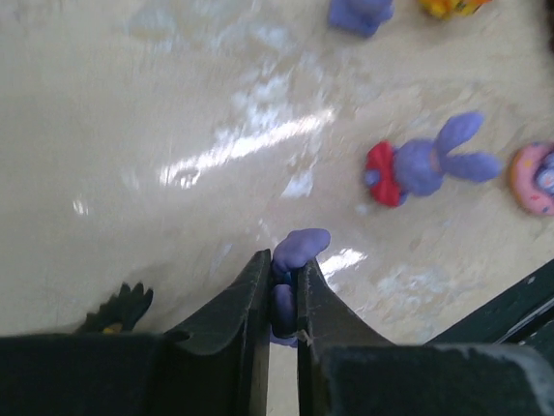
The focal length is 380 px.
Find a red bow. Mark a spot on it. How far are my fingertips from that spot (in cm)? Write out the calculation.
Where the fingertips would meet: pixel (285, 262), depth: about 14.8 cm
Red bow: pixel (384, 188), depth: about 24.7 cm
Forward = object depth - fingertip depth = 24.7 - 14.8 = 9.9 cm
Right of the fingertips: about 5.9 cm
Down from the fingertips: about -3.2 cm
Distance = sqrt(forward^2 + right^2 + down^2) = sqrt(9.9^2 + 5.9^2 + (-3.2)^2) = 12.0 cm
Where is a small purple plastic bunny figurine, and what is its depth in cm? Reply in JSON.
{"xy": [299, 251], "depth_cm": 12.4}
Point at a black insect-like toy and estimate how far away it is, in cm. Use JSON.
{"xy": [117, 309], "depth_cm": 18.5}
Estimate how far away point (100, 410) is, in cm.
3.0
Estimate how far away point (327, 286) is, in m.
0.107
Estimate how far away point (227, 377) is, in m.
0.061
